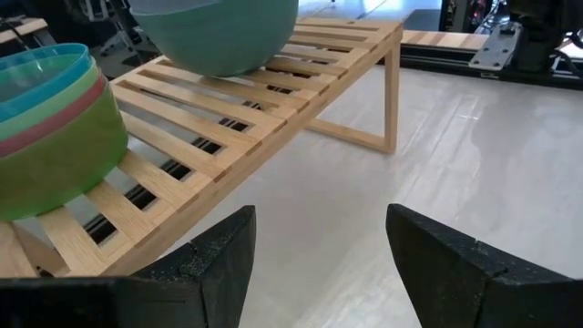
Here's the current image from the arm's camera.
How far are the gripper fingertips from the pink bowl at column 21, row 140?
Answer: From the fingertips, the distance to the pink bowl comes to 16.2 cm.
